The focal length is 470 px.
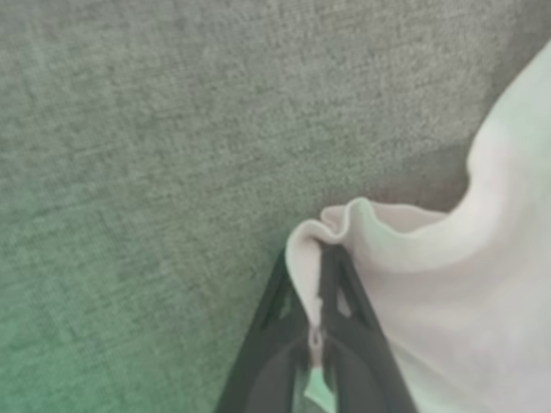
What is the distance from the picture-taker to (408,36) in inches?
3.11

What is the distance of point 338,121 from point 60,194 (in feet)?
0.16

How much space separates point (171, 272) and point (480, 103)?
65 mm

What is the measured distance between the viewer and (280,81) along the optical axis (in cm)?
7.9

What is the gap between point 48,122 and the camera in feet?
0.25

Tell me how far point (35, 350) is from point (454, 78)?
3.50 inches

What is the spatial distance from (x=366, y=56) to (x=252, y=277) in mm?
45

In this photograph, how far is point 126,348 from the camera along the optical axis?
8.7 centimetres

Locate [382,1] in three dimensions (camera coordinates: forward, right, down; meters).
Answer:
(0.077, 0.019, -0.036)

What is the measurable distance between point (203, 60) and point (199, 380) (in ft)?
0.19

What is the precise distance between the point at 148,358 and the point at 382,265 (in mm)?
47

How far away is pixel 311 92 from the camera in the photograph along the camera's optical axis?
7.9cm

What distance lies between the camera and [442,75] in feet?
0.27

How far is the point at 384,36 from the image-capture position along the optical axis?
79 millimetres

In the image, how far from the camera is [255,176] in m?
0.08

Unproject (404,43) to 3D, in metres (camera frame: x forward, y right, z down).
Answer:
(0.079, 0.023, -0.029)

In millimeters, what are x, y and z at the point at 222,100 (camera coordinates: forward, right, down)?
(79, -9, -18)

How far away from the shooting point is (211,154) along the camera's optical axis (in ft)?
0.26
